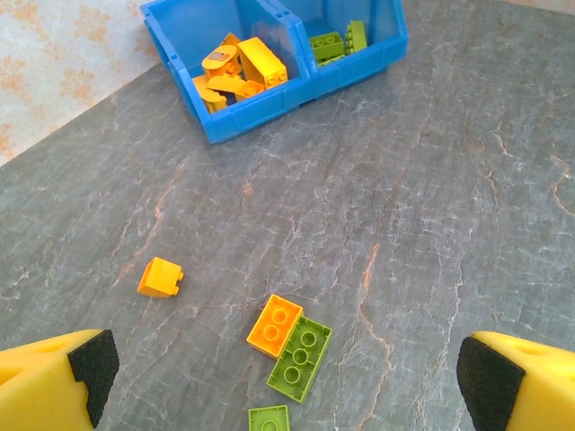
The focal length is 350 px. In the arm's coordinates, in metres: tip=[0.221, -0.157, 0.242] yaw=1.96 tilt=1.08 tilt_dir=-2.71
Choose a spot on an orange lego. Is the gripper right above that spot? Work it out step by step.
Orange lego: at (275, 325)
Going straight down, the gripper lands at: (319, 429)
Gap right in the picture: about -0.034 m
Gap up in the picture: about 0.080 m
Picture right, in the arm's axes = (cos(yaw), sin(yaw)) = (cos(1.96), sin(1.96)) = (-0.379, 0.925)
Picture up, in the arm's axes = (-sin(yaw), cos(yaw)) = (-0.925, -0.379)
Move = gap right * picture right + gap up * picture up = -0.034 * (-0.379, 0.925) + 0.080 * (-0.925, -0.379) = (-0.061, -0.062) m
Goal = tip + move = (0.221, -0.157) + (-0.061, -0.062) = (0.160, -0.219) m
Length of the move = sqrt((-0.061)^2 + (-0.062)^2) = 0.087 m
Lined up (within 0.02 m)? 0.087 >= 0.02, so no
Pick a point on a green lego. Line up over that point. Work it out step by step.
Green lego: at (299, 357)
Going straight down, the gripper lands at: (319, 429)
Gap right in the picture: about -0.013 m
Gap up in the picture: about 0.052 m
Picture right, in the arm's axes = (cos(yaw), sin(yaw)) = (cos(1.96), sin(1.96)) = (-0.379, 0.925)
Picture up, in the arm's axes = (-sin(yaw), cos(yaw)) = (-0.925, -0.379)
Move = gap right * picture right + gap up * picture up = -0.013 * (-0.379, 0.925) + 0.052 * (-0.925, -0.379) = (-0.043, -0.032) m
Goal = tip + move = (0.221, -0.157) + (-0.043, -0.032) = (0.178, -0.189) m
Length of the move = sqrt((-0.043)^2 + (-0.032)^2) = 0.054 m
Lined up to begin with (within 0.02 m)? 0.054 >= 0.02, so no
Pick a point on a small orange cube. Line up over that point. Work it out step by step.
Small orange cube: at (160, 277)
Going straight down, the gripper lands at: (319, 429)
Gap right in the picture: about -0.151 m
Gap up in the picture: about 0.131 m
Picture right, in the arm's axes = (cos(yaw), sin(yaw)) = (cos(1.96), sin(1.96)) = (-0.379, 0.925)
Picture up, in the arm's axes = (-sin(yaw), cos(yaw)) = (-0.925, -0.379)
Move = gap right * picture right + gap up * picture up = -0.151 * (-0.379, 0.925) + 0.131 * (-0.925, -0.379) = (-0.064, -0.189) m
Goal = tip + move = (0.221, -0.157) + (-0.064, -0.189) = (0.157, -0.346) m
Length of the move = sqrt((-0.064)^2 + (-0.189)^2) = 0.200 m
Lined up to begin with (within 0.02 m)? 0.200 >= 0.02, so no
